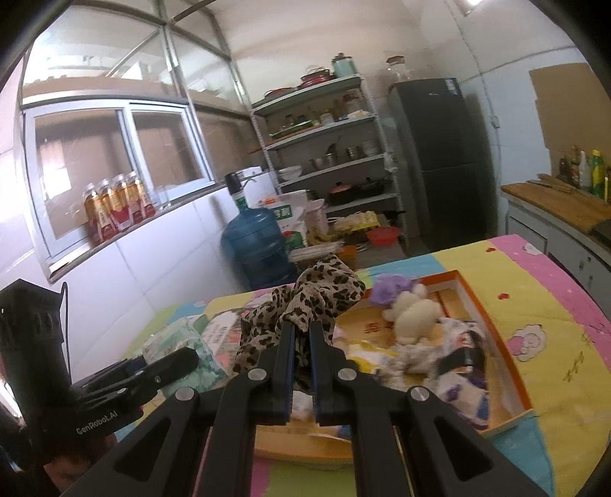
[request] How far is point (125,230) from where the picture was taken? Report lengths in centimeters.
[reply] roughly 56.9 cm
[request] Is the camera more than 50 cm away from point (187,207)?
[reply] yes
[request] Depth reading at the orange tray @ (496,333)? Report lengths in centimeters.
[reply] roughly 17.3 cm
[request] In this image, which is closer: point (421,357) or point (459,238)?
[reply] point (421,357)
